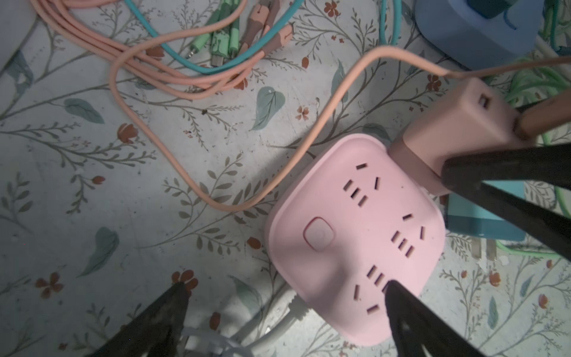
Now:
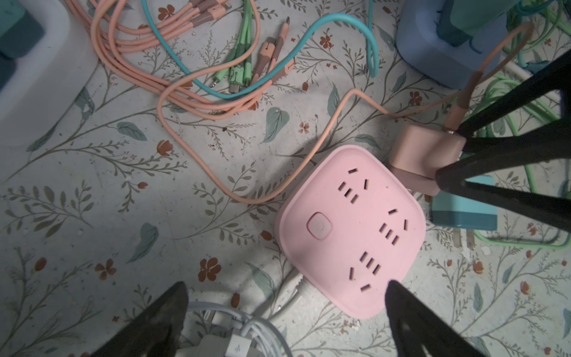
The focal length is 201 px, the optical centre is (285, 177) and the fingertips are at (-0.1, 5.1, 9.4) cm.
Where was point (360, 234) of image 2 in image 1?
[368, 244]
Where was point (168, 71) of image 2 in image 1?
[132, 35]
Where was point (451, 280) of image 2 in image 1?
[465, 294]
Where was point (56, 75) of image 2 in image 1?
out of view
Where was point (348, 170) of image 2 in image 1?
[356, 165]
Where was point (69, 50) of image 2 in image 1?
out of view
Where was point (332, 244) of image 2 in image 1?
[334, 256]
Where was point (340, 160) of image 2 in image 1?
[346, 153]
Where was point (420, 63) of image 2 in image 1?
[443, 40]
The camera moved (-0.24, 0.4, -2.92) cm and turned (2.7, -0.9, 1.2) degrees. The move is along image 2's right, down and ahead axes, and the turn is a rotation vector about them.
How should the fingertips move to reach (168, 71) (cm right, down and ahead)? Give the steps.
Match in image 1: (132, 35)
Lens distortion: small
Corrected for the turn = (132, 35) rotated by (-2.7, 0.9, -1.2) degrees = (139, 53)
Shift in x = 139 - 168 = -29 px
Pixels from centre = 139 - 285 = -146 px
Depth = (focal length * move right - pixels from centre * move ahead) / shift = (201 * (-0.24) - (-146) * (-2.92)) / (-29) = (-48.24 - 426.32) / (-29) = -474.56 / (-29) = 16.4 cm
Right of the camera: about -9.7 cm
Down from the camera: about -8.1 cm
Offset = (right, down, depth) - fingertips = (-9.7, -8.1, 16.4) - (-0.1, 5.1, 9.4) = (-9.6, -13.2, 7.0) cm
Between the fingers? no
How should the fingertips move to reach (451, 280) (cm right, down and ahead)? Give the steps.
Match in image 1: (465, 294)
Lens distortion: small
Corrected for the turn = (465, 294) rotated by (-2.7, 0.9, -1.2) degrees = (479, 305)
Shift in x = 479 - 451 = 28 px
Pixels from centre = 479 - 285 = 194 px
Depth = (focal length * move right - pixels from centre * move ahead) / shift = (201 * (-0.24) - 194 * (-2.92)) / 28 = (-48.24 - (-566.48)) / 28 = 518.24 / 28 = 18.5 cm
Right of the camera: about 15.3 cm
Down from the camera: about 8.9 cm
Offset = (right, down, depth) - fingertips = (15.3, 8.9, 18.5) - (-0.1, 5.1, 9.4) = (15.4, 3.8, 9.1) cm
Between the fingers? no
